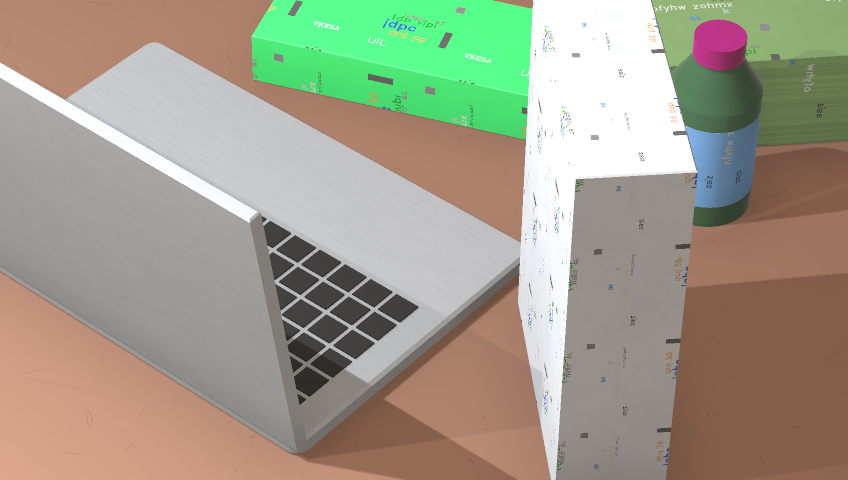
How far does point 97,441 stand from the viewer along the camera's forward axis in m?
1.50

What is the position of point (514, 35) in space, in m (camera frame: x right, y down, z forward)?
(0.055, -0.125, 1.710)

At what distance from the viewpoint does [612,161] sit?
1333 mm

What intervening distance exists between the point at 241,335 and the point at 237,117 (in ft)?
0.91

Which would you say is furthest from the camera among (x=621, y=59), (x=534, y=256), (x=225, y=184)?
(x=225, y=184)

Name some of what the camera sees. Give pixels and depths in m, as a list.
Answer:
- laptop [207, 249]: 1.396 m
- bottle [720, 119]: 1.581 m

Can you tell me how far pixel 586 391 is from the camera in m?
1.42

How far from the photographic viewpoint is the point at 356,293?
1570 millimetres

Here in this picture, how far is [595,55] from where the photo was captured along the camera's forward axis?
1.39 m

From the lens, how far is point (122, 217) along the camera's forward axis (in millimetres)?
1438

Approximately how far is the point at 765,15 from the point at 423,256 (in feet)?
0.86

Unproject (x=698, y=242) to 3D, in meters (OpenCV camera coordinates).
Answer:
(0.159, 0.001, 1.625)

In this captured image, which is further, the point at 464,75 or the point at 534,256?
the point at 464,75

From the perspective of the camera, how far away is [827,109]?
1676 mm

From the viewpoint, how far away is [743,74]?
5.187ft

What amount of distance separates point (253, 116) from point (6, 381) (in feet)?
0.82

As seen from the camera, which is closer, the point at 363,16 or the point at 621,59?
the point at 621,59

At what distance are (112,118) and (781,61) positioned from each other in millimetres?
401
